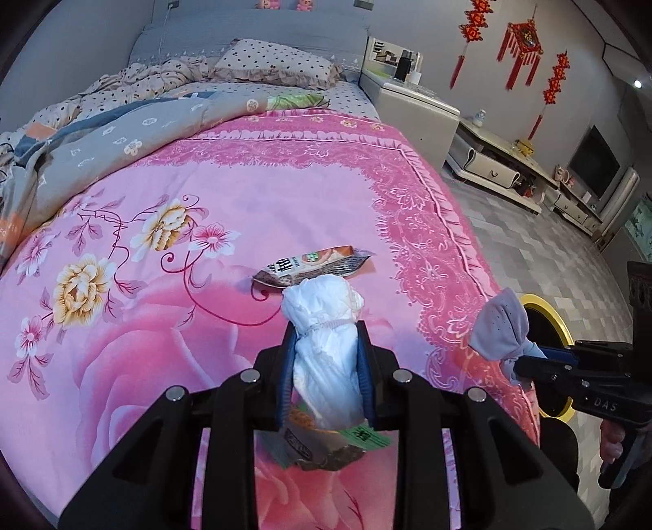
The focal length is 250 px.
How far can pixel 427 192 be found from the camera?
0.416 meters

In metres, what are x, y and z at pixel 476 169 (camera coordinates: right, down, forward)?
(1.238, -0.791, 1.702)

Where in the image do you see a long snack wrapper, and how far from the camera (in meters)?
(310, 267), 0.249 meters

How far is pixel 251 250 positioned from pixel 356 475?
25.1 cm

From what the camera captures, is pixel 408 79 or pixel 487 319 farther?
pixel 408 79

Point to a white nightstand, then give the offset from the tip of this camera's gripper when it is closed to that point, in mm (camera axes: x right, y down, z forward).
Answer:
(412, 106), offset (412, -800, 857)

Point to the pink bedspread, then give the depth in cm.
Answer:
(122, 367), 15.1 cm

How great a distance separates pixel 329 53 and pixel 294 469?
2.039 metres

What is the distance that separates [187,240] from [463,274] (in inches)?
13.98

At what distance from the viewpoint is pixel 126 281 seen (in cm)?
21.6

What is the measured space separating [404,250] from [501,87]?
2766 millimetres

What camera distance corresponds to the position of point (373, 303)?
9.87 inches

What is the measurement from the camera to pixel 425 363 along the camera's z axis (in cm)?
20.8

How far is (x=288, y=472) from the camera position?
0.422 feet

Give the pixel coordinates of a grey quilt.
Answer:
[122, 131]

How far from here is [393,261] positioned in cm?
29.6

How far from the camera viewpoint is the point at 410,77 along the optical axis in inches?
49.74

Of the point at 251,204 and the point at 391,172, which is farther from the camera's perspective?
the point at 391,172

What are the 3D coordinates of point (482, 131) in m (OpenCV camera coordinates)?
(1.431, -1.223, 1.738)

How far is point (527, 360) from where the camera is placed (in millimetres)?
141

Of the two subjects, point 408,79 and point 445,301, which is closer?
point 445,301
